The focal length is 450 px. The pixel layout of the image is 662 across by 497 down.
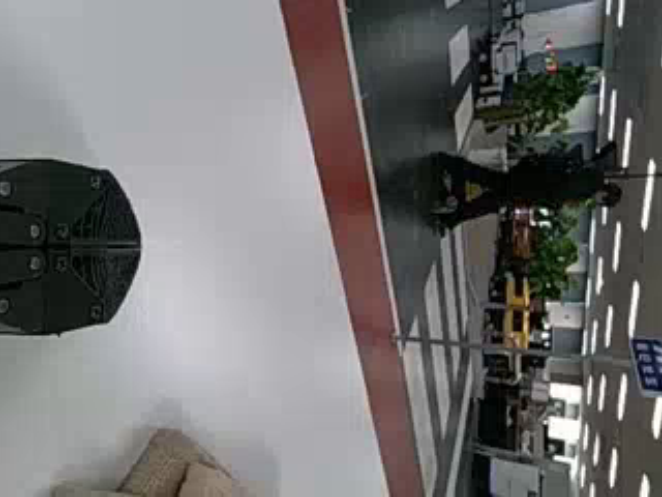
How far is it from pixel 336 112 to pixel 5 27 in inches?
100.29

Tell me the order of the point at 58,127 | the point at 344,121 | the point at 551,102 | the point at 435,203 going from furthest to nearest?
the point at 551,102, the point at 435,203, the point at 344,121, the point at 58,127

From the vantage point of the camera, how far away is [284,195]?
0.379 metres

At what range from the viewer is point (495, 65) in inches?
326.29

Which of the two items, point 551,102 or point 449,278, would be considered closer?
point 449,278

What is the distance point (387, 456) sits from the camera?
11.819 feet

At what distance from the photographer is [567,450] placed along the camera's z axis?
36.700 feet

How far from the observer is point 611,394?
879.4 cm

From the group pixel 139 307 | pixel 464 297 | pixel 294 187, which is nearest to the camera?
pixel 139 307

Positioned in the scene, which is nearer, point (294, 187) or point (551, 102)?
point (294, 187)

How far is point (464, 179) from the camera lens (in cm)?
530.7

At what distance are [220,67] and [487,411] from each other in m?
9.106

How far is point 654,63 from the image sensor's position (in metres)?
7.435

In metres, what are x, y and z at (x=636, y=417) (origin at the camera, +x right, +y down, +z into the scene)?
(4.609, 2.564, 7.211)

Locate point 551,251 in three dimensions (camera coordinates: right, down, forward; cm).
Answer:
(489.3, 6.8, 1046.9)

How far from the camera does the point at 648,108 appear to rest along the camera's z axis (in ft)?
25.306

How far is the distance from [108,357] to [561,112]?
9.141 meters

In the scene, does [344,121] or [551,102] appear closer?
[344,121]

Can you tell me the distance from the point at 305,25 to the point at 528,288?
8764 millimetres

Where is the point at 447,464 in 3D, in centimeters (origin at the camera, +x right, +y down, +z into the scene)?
(144.7, 270.6, 574.0)

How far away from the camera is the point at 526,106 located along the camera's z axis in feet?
26.070

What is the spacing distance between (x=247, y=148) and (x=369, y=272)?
287.6 cm

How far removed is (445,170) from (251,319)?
5347 millimetres
